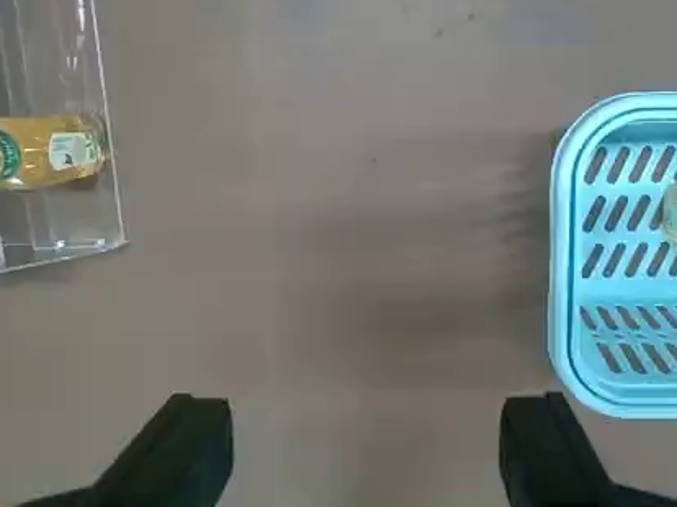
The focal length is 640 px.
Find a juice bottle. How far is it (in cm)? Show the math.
Location: (18, 152)
Edges: (14, 119), (18, 189)
Size in the image = sqrt((18 - 14)**2 + (189 - 119)**2) = 70 px
Physical size ~ 5.7 cm
Depth = focal length * physical size / size in the image = 640 * 5.7 / 70 = 52.1 cm
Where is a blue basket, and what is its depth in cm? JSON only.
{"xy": [658, 332], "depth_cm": 55.4}
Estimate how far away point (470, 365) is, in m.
0.65
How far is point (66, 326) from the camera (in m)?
0.64
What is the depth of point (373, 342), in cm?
64.3
